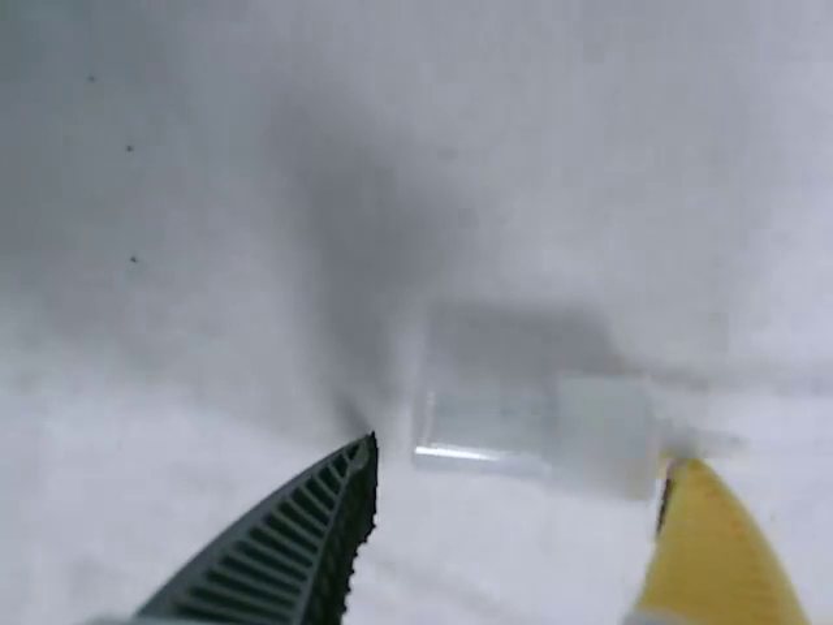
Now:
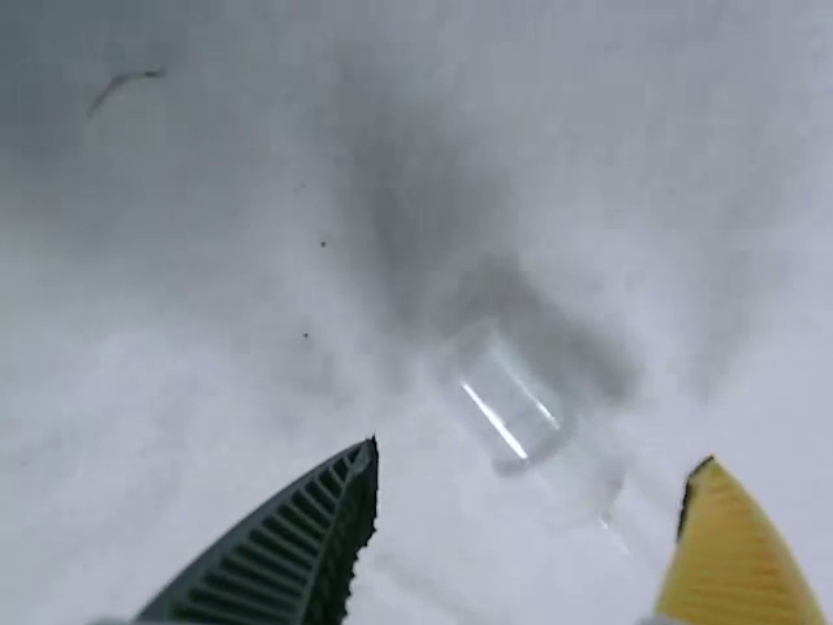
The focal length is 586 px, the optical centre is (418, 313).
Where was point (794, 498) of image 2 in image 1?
[778, 418]
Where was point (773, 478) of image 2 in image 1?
[748, 396]
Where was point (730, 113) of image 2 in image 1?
out of view
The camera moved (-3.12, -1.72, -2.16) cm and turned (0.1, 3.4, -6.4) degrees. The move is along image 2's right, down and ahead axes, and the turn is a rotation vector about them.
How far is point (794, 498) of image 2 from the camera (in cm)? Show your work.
Same point in image 1: (778, 418)
Lens distortion: small
Without the rotation = (778, 418) rotated by (-0.1, -3.4, 6.4) degrees = (719, 452)
Disparity in x = 719 - 794 = -75 px
Pixels from centre = 719 - 418 = 301 px
Depth = (focal length * move right - pixels from centre * move ahead) / disparity = (586 * (-3.12) - 301 * (-2.16)) / (-75) = (-1828.32 - (-650.16)) / (-75) = -1178.16 / (-75) = 15.7 cm
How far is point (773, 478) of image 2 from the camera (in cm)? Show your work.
Same point in image 1: (748, 396)
Lens distortion: small
Without the rotation = (748, 396) rotated by (-0.1, -3.4, 6.4) degrees = (693, 428)
Disparity in x = 693 - 773 = -80 px
Pixels from centre = 693 - 418 = 275 px
Depth = (focal length * move right - pixels from centre * move ahead) / disparity = (586 * (-3.12) - 275 * (-2.16)) / (-80) = (-1828.32 - (-594)) / (-80) = -1234.32 / (-80) = 15.4 cm
